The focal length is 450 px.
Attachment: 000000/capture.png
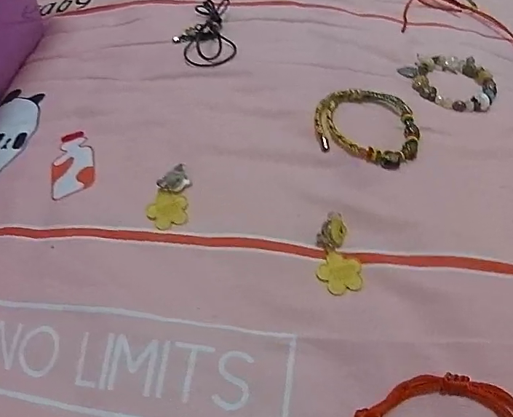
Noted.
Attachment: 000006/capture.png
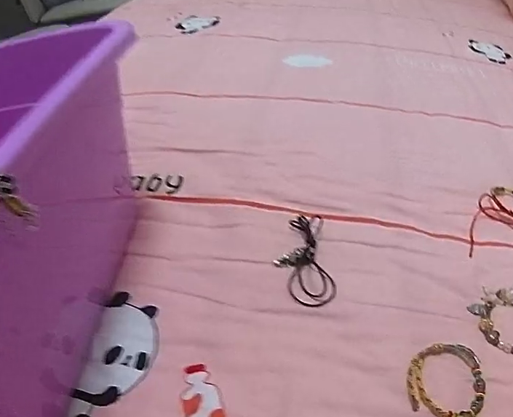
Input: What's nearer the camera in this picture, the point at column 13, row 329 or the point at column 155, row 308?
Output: The point at column 13, row 329 is nearer the lens.
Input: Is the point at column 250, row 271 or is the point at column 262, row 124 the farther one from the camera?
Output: That would be the point at column 262, row 124.
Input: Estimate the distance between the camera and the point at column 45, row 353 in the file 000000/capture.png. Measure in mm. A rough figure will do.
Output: About 175 mm.
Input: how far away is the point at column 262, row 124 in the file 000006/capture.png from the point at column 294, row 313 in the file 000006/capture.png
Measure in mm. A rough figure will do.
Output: 281 mm or so.
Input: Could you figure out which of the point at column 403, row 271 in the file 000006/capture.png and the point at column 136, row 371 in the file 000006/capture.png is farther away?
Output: The point at column 403, row 271 in the file 000006/capture.png is more distant.
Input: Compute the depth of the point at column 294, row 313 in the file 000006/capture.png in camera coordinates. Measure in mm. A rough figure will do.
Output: Roughly 322 mm from the viewpoint.
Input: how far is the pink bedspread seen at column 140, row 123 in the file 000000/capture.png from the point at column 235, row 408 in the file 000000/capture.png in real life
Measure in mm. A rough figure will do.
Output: Straight line: 175 mm.
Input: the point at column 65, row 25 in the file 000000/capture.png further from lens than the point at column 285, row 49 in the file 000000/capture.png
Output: Yes.
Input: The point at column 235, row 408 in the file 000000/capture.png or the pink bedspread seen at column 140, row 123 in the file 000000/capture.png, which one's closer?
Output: That's the point at column 235, row 408 in the file 000000/capture.png.
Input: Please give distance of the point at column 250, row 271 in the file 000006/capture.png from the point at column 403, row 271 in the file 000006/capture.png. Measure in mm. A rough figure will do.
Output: Just about 126 mm.
